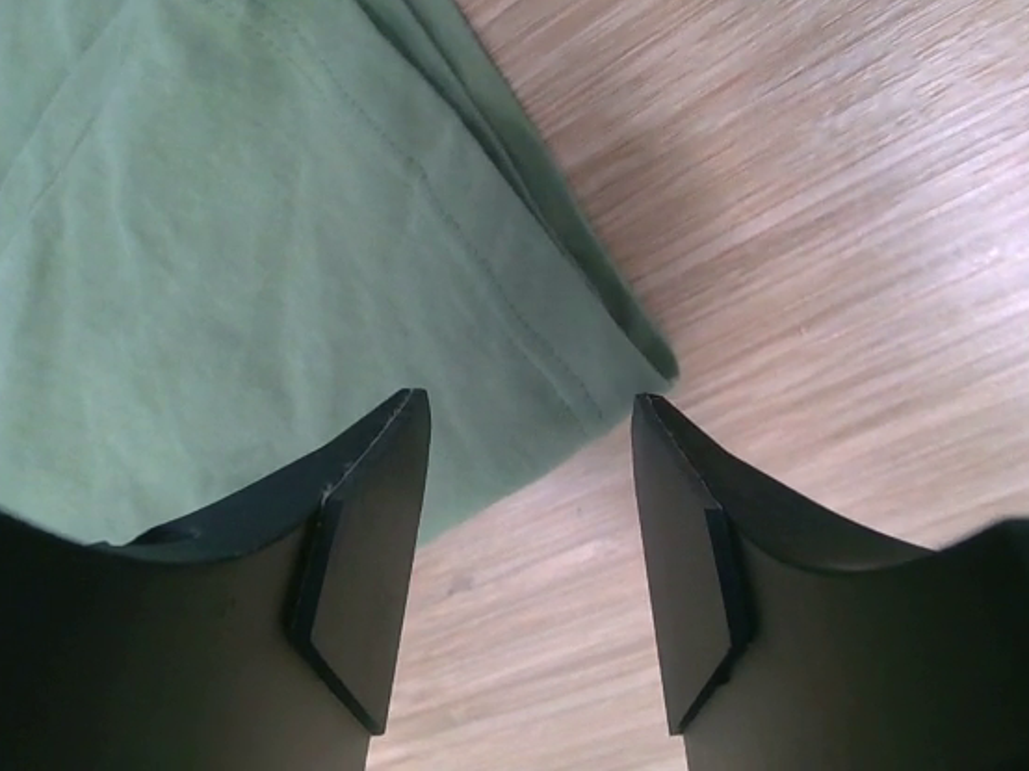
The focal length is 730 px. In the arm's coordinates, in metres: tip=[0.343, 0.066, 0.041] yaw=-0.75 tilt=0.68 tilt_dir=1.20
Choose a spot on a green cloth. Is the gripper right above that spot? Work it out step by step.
Green cloth: at (253, 199)
Going straight down, the gripper lands at: (564, 367)
Gap right in the image ≈ -0.082 m
Gap up in the image ≈ 0.038 m
Image right, in the arm's axes = (cos(yaw), sin(yaw)) = (cos(-0.75), sin(-0.75)) = (0.732, -0.682)
Image up, in the arm's axes = (-sin(yaw), cos(yaw)) = (0.682, 0.732)
Move = gap right × image right + gap up × image up = -0.082 × (0.732, -0.682) + 0.038 × (0.682, 0.732) = (-0.034, 0.084) m
Target = tip + move = (0.343, 0.066) + (-0.034, 0.084) = (0.309, 0.150) m
Distance to move = √((-0.034)² + 0.084²) = 0.091 m
Lined up (within 0.02 m)? 0.091 ≥ 0.02, so no
